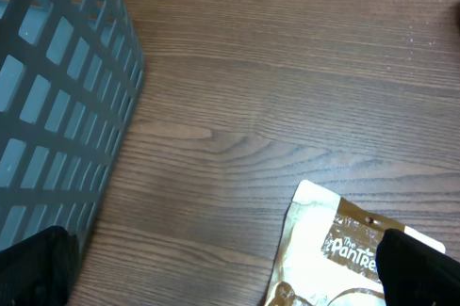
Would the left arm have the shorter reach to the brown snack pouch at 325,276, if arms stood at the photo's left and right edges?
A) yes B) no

B

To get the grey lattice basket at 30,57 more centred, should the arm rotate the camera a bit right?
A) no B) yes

A

